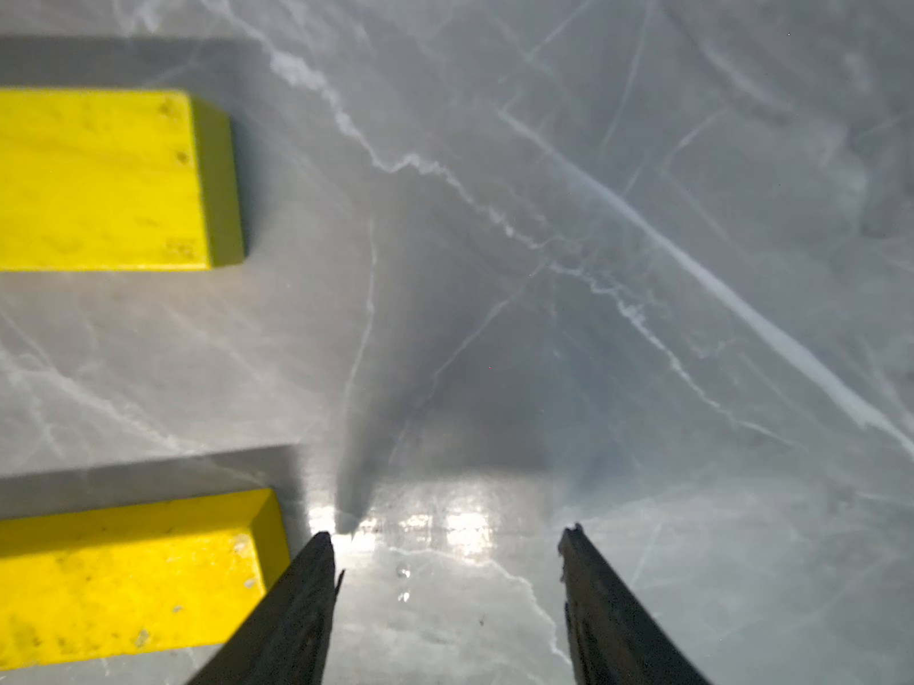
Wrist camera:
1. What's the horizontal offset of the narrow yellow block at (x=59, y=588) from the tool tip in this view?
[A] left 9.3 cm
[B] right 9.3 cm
A
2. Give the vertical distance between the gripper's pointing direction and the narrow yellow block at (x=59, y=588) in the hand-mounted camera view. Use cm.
down 0.3 cm
